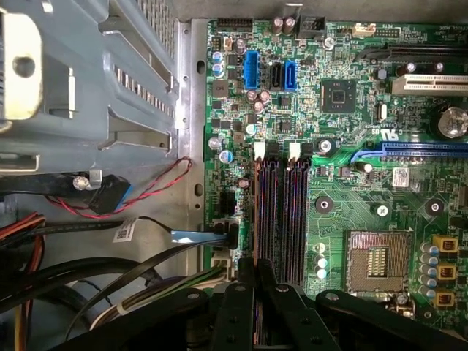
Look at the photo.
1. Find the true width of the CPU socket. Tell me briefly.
It measures about 1.6 inches.
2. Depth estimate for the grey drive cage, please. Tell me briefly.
Roughly 3.0 inches.
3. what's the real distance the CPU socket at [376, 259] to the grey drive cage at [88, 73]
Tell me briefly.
Around 7.8 inches, point to point.
